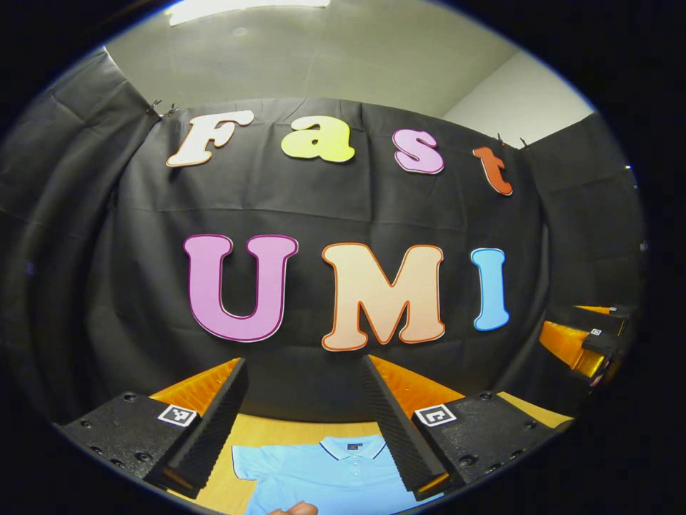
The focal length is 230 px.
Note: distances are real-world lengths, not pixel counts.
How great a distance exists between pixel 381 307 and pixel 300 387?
0.322 meters

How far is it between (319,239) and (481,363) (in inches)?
26.50

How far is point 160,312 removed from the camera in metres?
0.463

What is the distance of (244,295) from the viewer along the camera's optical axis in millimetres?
510

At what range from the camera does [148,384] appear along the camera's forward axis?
0.409 m

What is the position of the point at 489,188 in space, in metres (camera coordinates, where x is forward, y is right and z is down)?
(0.680, 0.549, -0.283)

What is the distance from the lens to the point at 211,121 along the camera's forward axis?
62.5cm

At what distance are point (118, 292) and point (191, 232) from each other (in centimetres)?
35.3

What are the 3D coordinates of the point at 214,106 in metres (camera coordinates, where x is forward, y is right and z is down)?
(0.652, -0.507, -0.749)

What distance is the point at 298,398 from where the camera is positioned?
50.4 centimetres

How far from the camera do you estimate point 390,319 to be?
54.6 centimetres

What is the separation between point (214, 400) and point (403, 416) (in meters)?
0.088

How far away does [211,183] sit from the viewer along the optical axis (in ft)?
1.833

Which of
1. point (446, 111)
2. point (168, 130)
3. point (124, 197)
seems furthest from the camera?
point (446, 111)

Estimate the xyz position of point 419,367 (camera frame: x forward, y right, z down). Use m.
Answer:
(0.540, 0.224, 0.337)

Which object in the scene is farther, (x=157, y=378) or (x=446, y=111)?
(x=446, y=111)

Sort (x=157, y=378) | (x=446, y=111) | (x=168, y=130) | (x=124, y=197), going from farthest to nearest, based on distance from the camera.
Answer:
(x=446, y=111)
(x=168, y=130)
(x=124, y=197)
(x=157, y=378)

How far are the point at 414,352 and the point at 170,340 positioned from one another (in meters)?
0.676

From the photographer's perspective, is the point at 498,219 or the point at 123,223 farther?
the point at 498,219

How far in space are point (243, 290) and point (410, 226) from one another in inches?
18.80

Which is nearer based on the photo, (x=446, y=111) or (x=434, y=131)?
(x=434, y=131)

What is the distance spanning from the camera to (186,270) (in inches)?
19.49

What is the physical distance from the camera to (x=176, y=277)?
1.596 ft
